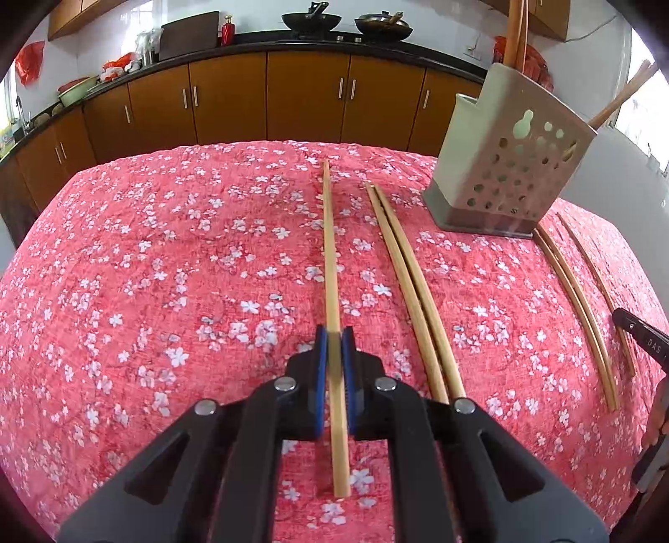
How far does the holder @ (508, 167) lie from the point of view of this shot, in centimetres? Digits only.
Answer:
15.0
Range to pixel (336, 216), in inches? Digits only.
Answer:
7.7
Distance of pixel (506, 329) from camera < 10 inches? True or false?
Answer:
true
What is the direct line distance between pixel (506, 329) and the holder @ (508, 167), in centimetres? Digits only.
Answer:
12.1
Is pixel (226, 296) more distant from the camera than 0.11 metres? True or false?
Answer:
true
